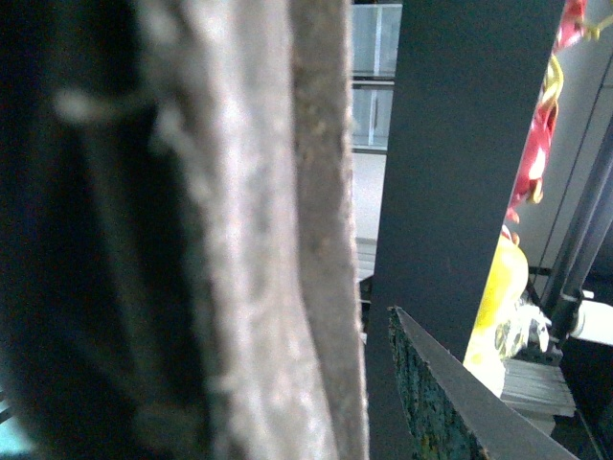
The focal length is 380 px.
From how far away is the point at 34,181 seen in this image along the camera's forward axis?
0.188 ft

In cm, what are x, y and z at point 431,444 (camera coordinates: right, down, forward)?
(2.5, 4.2, 7.6)

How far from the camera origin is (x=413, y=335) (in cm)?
8.7

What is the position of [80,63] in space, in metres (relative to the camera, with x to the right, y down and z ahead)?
(-0.032, -0.024, 0.054)

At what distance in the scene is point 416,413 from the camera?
0.271 ft

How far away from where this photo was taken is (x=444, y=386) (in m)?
0.071

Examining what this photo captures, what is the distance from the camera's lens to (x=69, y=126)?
55mm

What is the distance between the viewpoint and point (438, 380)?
7.3 cm

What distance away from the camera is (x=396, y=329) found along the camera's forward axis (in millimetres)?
94

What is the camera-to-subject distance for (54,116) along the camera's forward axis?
5.5 centimetres

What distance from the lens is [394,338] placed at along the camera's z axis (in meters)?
0.097

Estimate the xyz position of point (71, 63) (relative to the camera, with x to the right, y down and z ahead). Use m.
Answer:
(-0.033, -0.024, 0.054)
